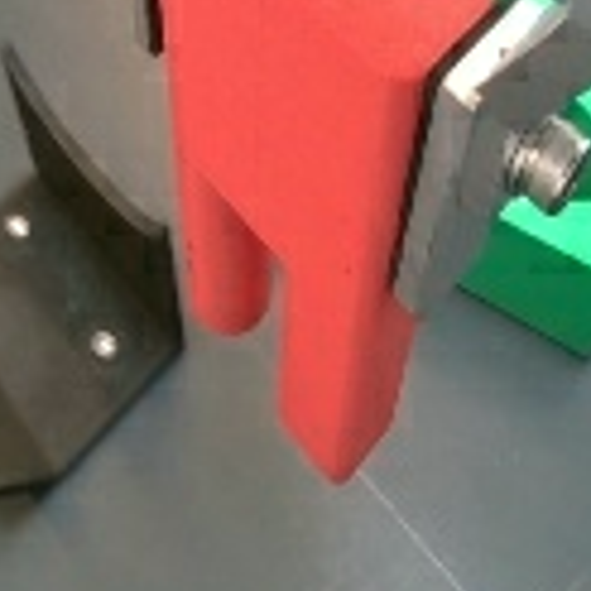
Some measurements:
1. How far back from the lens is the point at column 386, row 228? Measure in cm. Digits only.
12.5
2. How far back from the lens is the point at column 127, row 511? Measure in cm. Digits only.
33.4
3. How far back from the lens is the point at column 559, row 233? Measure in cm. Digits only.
34.4
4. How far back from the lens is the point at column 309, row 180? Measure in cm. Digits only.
13.0
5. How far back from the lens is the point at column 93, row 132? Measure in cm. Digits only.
42.8
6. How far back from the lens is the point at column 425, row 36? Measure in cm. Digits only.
10.6
